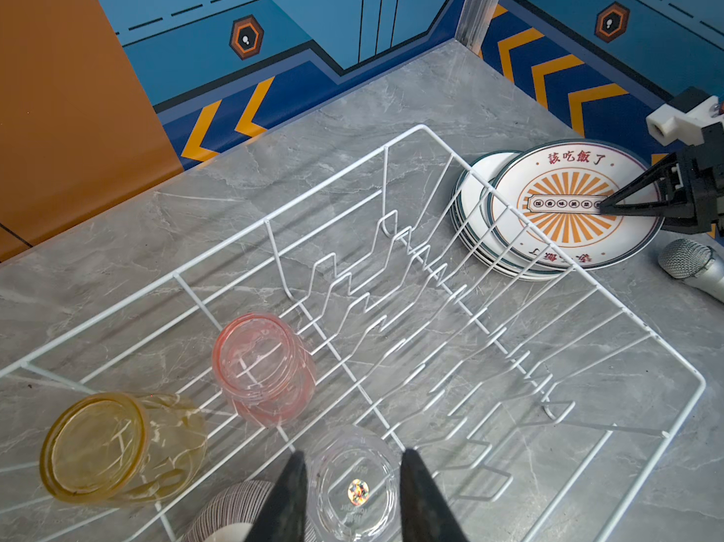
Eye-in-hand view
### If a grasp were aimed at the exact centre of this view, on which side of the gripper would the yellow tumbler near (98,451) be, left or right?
Left

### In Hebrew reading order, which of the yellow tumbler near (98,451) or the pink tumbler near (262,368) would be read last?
The yellow tumbler

